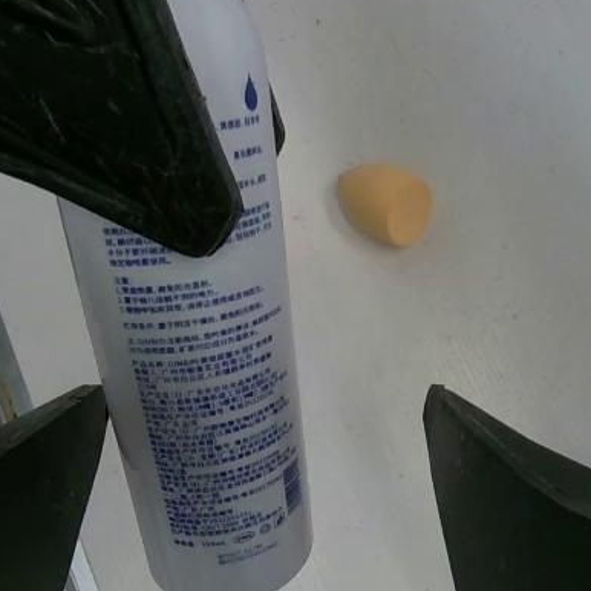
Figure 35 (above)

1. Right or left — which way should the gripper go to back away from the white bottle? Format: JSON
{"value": "right"}
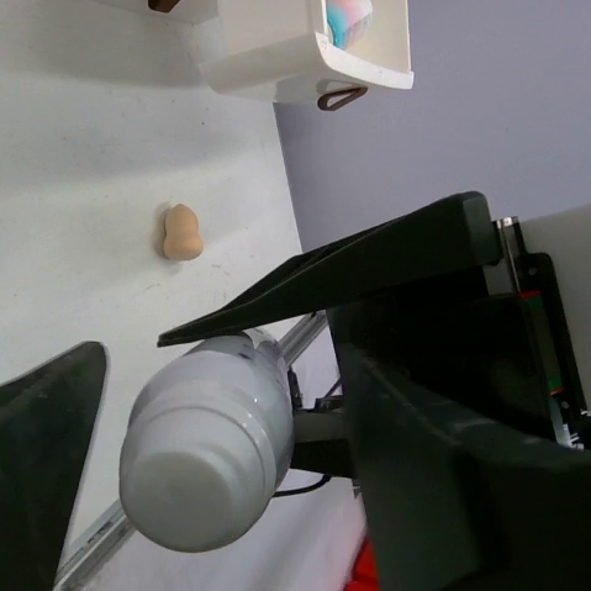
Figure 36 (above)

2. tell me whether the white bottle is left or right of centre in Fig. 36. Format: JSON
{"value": "left"}
